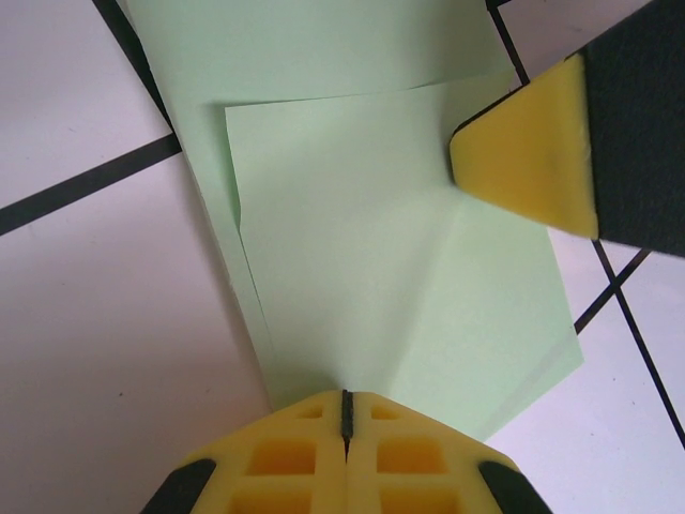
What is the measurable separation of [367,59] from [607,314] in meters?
0.113

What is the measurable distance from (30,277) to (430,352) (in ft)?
0.286

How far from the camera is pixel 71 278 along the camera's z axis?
0.075 metres

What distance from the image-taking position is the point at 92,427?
7.5 centimetres

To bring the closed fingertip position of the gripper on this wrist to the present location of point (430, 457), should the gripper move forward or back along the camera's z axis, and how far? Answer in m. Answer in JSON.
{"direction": "back", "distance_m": 0.023}

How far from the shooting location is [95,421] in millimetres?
75

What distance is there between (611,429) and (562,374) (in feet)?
0.101

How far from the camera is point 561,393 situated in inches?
5.07

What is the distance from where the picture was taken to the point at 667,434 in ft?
0.497

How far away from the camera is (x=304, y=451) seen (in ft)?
0.232

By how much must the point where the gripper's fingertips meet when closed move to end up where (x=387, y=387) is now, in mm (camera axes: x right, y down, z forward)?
(10, -3, 9)

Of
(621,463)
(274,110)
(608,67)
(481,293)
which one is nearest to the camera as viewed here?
(608,67)

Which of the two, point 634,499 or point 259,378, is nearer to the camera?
point 259,378

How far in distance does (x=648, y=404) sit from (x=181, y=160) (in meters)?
0.170

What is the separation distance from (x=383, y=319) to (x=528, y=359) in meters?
0.051

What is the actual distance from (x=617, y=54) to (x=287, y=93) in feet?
0.209

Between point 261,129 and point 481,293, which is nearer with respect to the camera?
point 261,129

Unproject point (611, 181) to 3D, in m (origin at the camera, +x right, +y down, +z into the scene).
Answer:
(0.051, -0.015, 0.078)

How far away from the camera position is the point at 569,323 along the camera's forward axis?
13.2 cm

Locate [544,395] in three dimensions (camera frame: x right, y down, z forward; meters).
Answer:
(0.061, 0.041, 0.126)

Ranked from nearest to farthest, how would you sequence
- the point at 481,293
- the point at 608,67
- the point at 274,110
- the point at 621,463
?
the point at 608,67, the point at 274,110, the point at 481,293, the point at 621,463

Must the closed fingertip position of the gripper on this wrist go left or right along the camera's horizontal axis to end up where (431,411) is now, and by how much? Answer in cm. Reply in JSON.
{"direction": "right", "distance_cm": 2.2}

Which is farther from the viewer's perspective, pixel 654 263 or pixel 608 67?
pixel 654 263

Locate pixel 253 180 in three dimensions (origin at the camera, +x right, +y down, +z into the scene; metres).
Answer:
(-0.019, -0.017, 0.091)

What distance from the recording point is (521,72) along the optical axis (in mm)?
130

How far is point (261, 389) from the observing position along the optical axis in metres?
0.089

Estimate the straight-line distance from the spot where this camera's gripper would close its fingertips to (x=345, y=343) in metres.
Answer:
0.015
